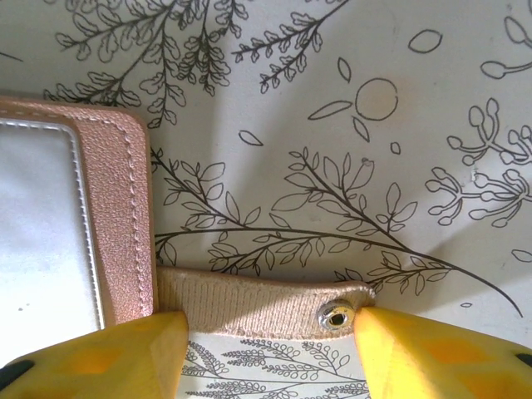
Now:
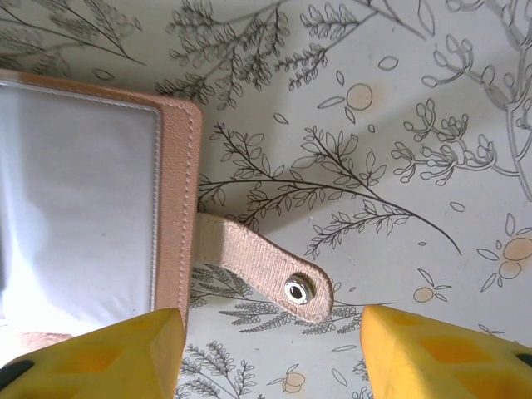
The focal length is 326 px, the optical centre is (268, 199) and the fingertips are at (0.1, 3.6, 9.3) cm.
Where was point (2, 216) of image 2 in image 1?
out of view
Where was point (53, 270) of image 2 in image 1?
out of view
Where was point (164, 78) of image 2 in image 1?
[55, 82]
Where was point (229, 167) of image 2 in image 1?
[176, 213]
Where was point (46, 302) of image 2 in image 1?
out of view
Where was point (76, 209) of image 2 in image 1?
out of view
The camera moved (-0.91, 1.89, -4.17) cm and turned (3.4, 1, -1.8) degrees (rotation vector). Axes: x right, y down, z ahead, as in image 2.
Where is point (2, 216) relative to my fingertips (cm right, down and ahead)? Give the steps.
In image 1: out of view, so can't triangulate
Depth by eye ~ 11.2 cm
Right of the camera ~ -9.3 cm
Down from the camera ~ 0.6 cm
From the fingertips = (right, down, depth) - fingertips = (-9.3, 0.6, 11.2) - (0.1, 3.6, 9.3) = (-9.4, -3.0, 1.9) cm
Between the fingers? no
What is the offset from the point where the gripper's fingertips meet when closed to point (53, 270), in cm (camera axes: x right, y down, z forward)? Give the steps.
In image 1: out of view, so can't triangulate
Depth by eye ~ 12.0 cm
Right of the camera = (x - centre x) * depth / focal length = (53 - 268) * 12.0 / 326 = -7.9 cm
Down from the camera = (y - centre y) * depth / focal length = (270 - 199) * 12.0 / 326 = 2.6 cm
From the fingertips = (right, down, depth) - fingertips = (-7.9, 2.6, 12.0) - (0.1, 3.6, 9.3) = (-8.0, -1.0, 2.7) cm
Between the fingers? no
